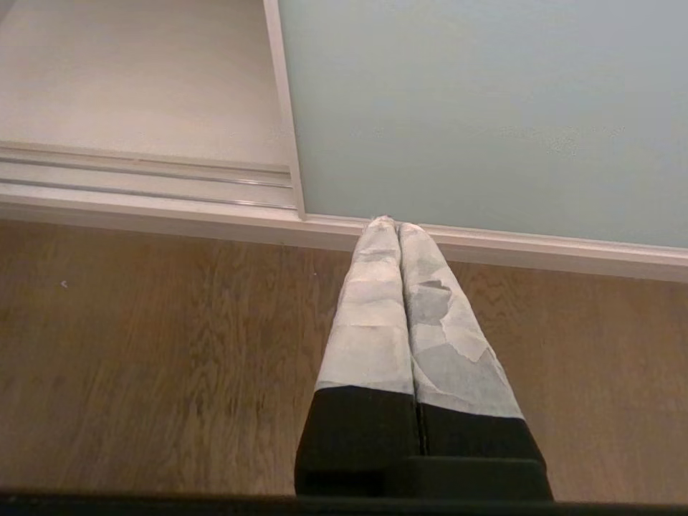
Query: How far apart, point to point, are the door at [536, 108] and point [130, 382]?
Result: 0.68 metres
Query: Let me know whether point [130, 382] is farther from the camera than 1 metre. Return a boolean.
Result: false
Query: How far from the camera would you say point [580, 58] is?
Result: 0.43 metres
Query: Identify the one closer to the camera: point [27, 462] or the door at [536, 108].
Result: the door at [536, 108]
